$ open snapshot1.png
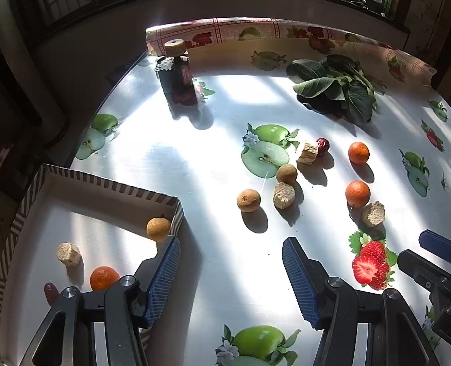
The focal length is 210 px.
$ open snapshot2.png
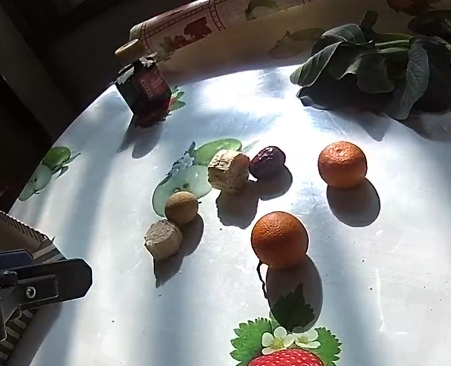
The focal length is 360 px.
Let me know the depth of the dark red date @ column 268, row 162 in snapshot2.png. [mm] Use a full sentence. The dark red date @ column 268, row 162 in snapshot2.png appears at a camera distance of 252 mm.
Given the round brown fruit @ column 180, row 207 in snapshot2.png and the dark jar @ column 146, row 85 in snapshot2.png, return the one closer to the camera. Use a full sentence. Out of the round brown fruit @ column 180, row 207 in snapshot2.png and the dark jar @ column 146, row 85 in snapshot2.png, closest to the camera is the round brown fruit.
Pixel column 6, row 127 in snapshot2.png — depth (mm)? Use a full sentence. The image puts pixel column 6, row 127 in snapshot2.png at a depth of 1750 mm.
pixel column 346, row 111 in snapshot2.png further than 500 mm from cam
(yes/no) No
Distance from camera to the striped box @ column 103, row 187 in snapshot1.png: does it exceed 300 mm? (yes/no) No
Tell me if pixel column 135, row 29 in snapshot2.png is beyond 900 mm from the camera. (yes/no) No
